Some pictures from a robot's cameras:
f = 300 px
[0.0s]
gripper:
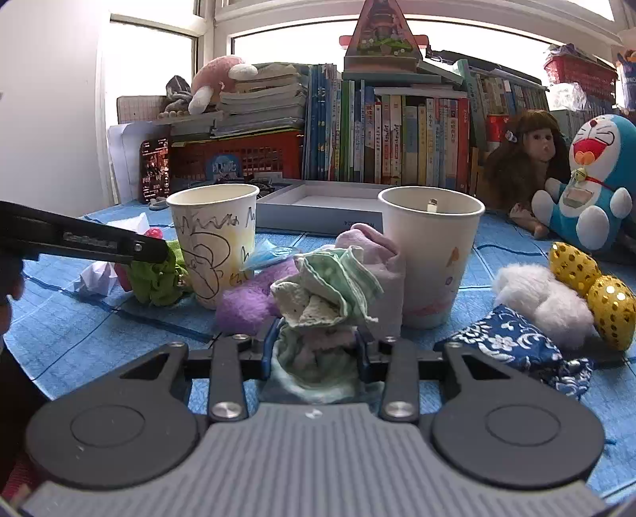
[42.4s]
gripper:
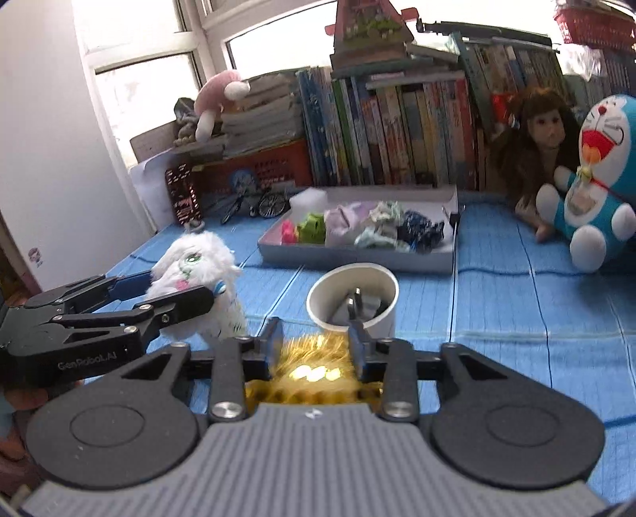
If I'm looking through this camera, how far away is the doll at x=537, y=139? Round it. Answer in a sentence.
The doll at x=537, y=139 sits about 0.35 m away.
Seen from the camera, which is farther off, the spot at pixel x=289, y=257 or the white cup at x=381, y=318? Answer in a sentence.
The spot at pixel x=289, y=257, it's more distant.
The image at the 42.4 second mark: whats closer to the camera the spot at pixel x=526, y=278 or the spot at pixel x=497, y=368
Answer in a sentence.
The spot at pixel x=497, y=368 is the nearer one.
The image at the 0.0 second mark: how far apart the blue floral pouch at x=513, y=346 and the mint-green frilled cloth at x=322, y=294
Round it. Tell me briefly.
Around 0.11 m, point to point.
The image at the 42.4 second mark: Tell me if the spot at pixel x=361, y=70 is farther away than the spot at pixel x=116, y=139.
no
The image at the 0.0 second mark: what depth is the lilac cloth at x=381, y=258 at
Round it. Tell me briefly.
0.18 m.
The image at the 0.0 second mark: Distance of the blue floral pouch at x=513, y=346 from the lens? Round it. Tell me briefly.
Roughly 0.13 m from the viewpoint.
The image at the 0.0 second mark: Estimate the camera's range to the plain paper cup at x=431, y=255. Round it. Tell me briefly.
Depth: 0.18 m.
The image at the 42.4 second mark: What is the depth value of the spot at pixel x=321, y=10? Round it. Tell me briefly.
Looks like 0.62 m.
